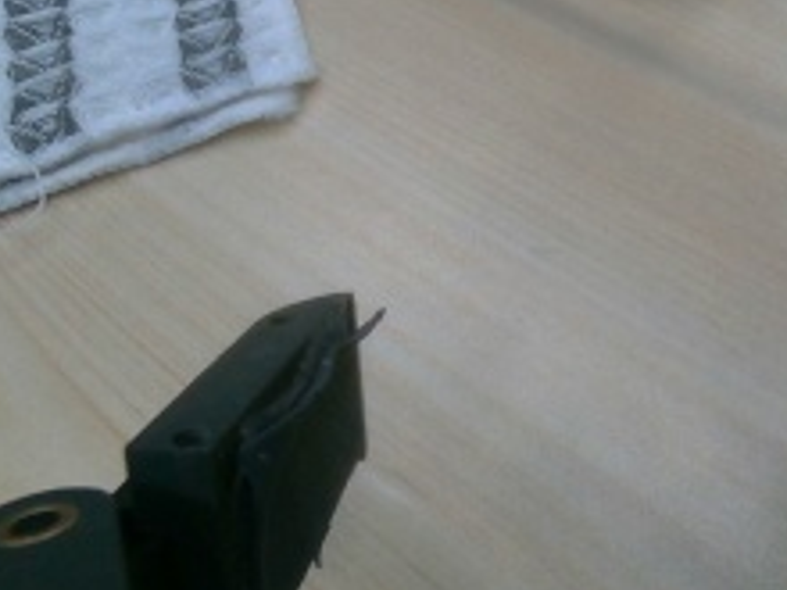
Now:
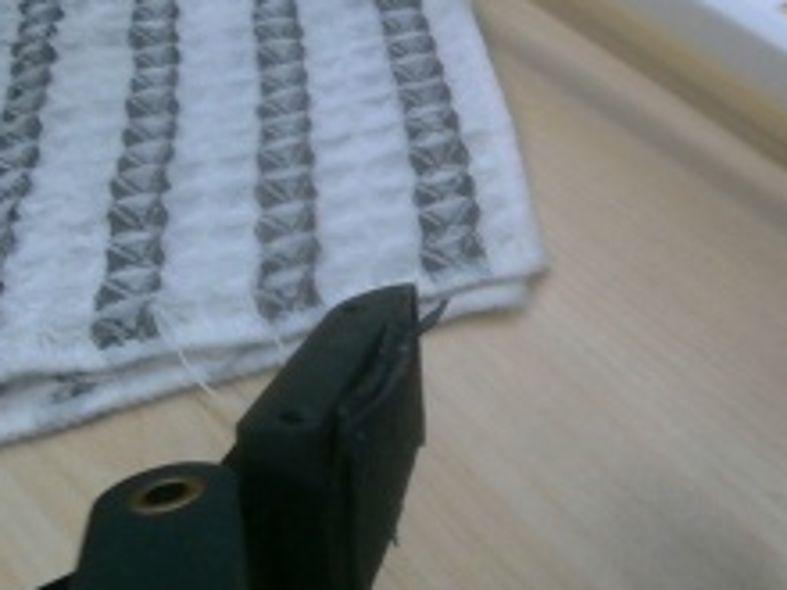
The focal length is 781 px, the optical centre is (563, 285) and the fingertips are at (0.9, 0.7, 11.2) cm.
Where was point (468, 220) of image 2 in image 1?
[230, 39]
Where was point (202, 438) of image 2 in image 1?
out of view
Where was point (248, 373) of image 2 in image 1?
[10, 208]
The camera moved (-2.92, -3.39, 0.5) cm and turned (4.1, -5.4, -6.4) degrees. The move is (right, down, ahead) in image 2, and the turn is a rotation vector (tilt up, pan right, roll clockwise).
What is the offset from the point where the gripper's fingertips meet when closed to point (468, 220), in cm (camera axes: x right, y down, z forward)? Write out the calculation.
In image 1: (230, 39)
Lens distortion: small
Without the rotation = (230, 39) rotated by (-4.1, 5.4, 6.4) degrees = (344, 77)
Disparity in y = 77 - 220 = -143 px
Pixels from centre = 77 - 285 = -208 px
Depth = (focal length * move down - pixels from centre * move ahead) / disparity = (781 * (-3.39) - (-208) * 0.5) / (-143) = (-2647.59 - (-104)) / (-143) = -2543.59 / (-143) = 17.8 cm
Right of the camera = (x - centre x) * depth / focal length = (468 - 563) * 17.8 / 781 = -2.2 cm
Down from the camera = (y - centre y) * depth / focal length = (220 - 285) * 17.8 / 781 = -1.5 cm
From the fingertips = (right, down, depth) - fingertips = (-2.2, -1.5, 17.8) - (0.9, 0.7, 11.2) = (-3.1, -2.2, 6.6) cm
Between the fingers? no
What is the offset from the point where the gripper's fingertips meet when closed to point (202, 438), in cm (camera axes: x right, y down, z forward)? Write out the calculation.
In image 1: out of view, so can't triangulate
Depth ≈ 15.1 cm
Right of the camera = (x - centre x) * depth / focal length = (202 - 563) * 15.1 / 781 = -7.0 cm
Down from the camera = (y - centre y) * depth / focal length = (438 - 285) * 15.1 / 781 = 3.0 cm
From the fingertips = (right, down, depth) - fingertips = (-7.0, 3.0, 15.1) - (0.9, 0.7, 11.2) = (-7.9, 2.3, 3.9) cm
Between the fingers? no
